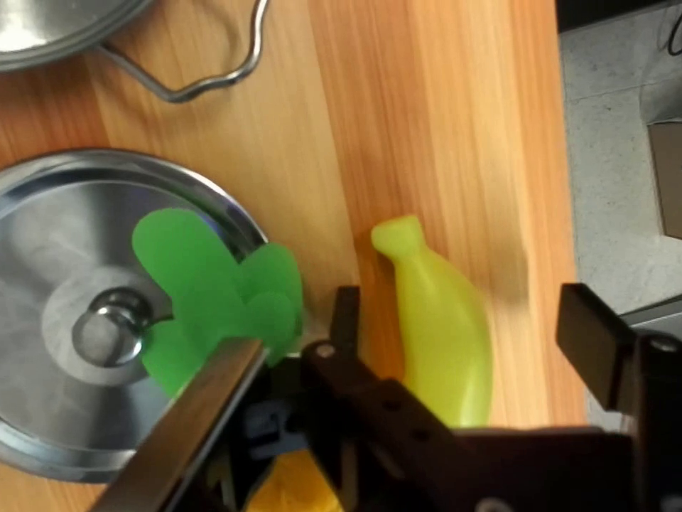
Checking: how far is the banana @ [444, 323] from the point @ [227, 302]? Round it.
Answer: About 6 centimeters, straight-line.
Say how far the spot at [342, 442] is from the spot at [478, 180]. Round it.
Answer: Around 11 centimeters, point to point.
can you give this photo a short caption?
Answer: gripper over a toy banana on a table
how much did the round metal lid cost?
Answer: can't tell from the photo
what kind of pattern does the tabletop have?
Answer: it has a wood grain pattern in strips of lighter and darker brown.
I want to know how far the point @ [227, 302] is from the camera. Round it.
Answer: I'd say 15 centimeters.
